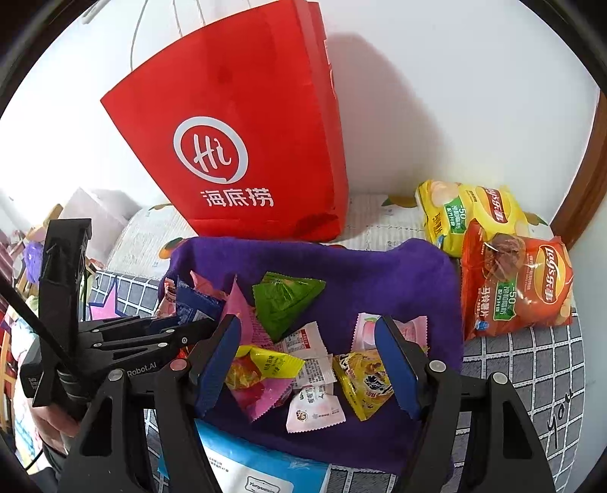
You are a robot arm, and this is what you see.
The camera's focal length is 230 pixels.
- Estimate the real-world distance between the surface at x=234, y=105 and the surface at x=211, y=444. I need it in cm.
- 27.5 centimetres
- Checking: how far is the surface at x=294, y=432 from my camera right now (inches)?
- 6.6 inches
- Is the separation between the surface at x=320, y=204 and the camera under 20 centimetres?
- no
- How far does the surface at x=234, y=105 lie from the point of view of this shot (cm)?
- 14.9 centimetres
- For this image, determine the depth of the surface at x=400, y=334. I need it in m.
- 0.094 metres
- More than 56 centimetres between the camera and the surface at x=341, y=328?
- no
